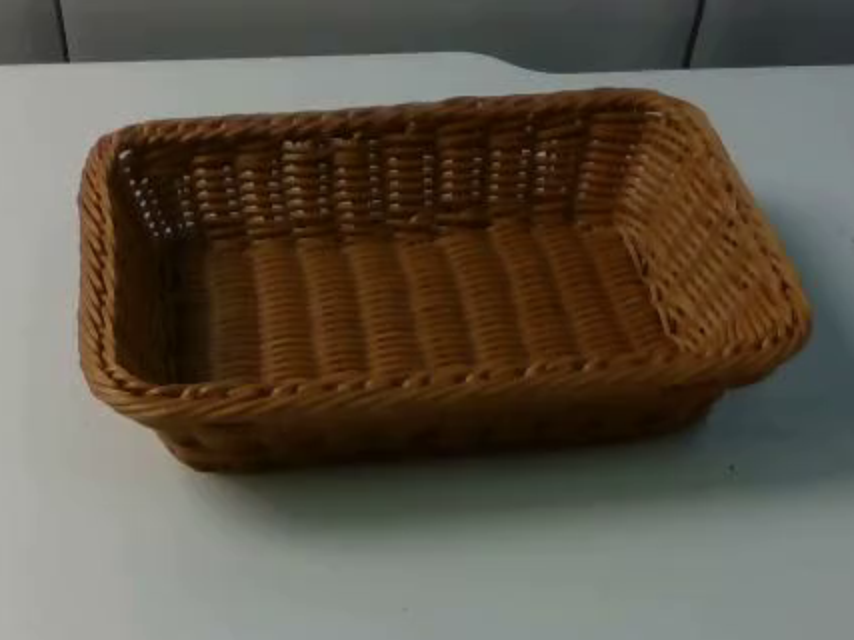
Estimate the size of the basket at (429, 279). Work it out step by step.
Physical span ≈ 29.7 cm
Opposite edges: (81, 304), (785, 254)
Span in pixels = √((785 - 81)² + (304 - 254)²) = 706 px
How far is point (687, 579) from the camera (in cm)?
49.7
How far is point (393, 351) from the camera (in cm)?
57.0
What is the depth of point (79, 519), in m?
0.512
